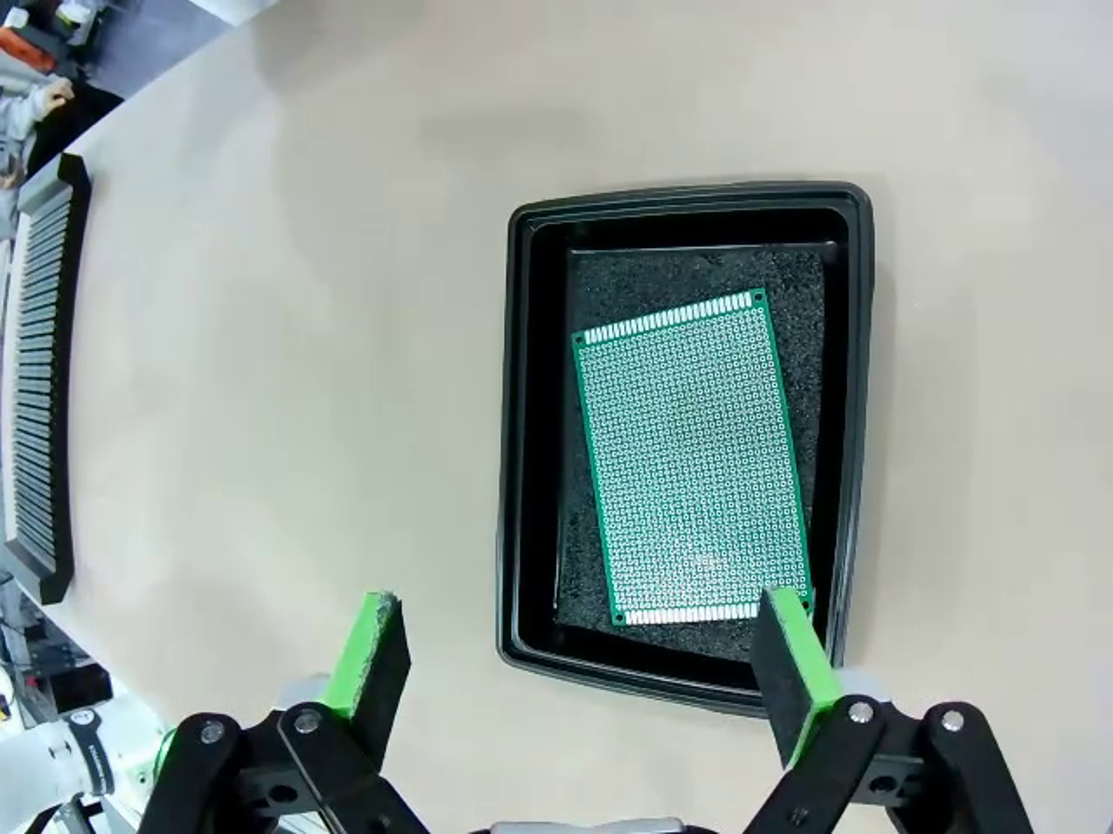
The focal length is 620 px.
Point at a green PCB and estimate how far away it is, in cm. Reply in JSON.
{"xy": [682, 391], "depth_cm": 23.0}
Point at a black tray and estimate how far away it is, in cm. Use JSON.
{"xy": [825, 218], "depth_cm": 19.6}
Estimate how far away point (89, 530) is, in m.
0.49
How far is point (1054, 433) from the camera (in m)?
0.18
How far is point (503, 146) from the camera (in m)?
0.28
